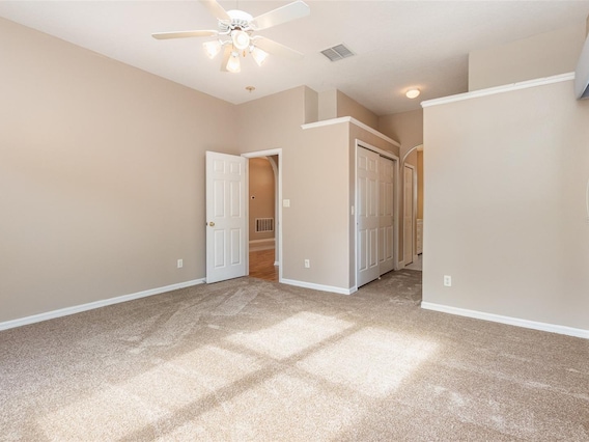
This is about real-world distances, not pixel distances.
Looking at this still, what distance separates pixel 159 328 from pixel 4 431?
140 cm

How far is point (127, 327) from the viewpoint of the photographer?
2951 mm

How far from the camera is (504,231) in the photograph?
10.1 ft

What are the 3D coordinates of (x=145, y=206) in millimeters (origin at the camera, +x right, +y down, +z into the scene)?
(-2007, -188, 4046)

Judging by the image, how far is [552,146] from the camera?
2852 mm

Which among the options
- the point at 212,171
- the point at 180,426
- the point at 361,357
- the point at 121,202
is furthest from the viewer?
the point at 212,171

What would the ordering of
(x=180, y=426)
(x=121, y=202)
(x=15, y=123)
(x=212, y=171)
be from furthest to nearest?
(x=212, y=171)
(x=121, y=202)
(x=15, y=123)
(x=180, y=426)

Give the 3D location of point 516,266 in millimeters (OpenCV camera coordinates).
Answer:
(2198, 447, 3026)

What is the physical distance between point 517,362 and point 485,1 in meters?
3.01

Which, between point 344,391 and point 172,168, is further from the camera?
point 172,168

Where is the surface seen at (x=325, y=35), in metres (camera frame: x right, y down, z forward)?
(0.32, -1.95, 3.19)

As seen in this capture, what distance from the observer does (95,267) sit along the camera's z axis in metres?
3.56

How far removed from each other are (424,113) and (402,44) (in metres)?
0.80

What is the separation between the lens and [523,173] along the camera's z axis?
299cm

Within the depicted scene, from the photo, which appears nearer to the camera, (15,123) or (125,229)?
(15,123)

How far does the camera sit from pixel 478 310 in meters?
3.22

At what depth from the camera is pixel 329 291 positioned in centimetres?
431

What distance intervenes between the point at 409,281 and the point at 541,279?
204 centimetres

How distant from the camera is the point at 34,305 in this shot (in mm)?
3088

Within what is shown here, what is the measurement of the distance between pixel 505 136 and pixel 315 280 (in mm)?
2869

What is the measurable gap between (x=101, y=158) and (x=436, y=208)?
3.98m

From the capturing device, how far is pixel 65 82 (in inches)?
129

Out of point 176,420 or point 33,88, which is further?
point 33,88
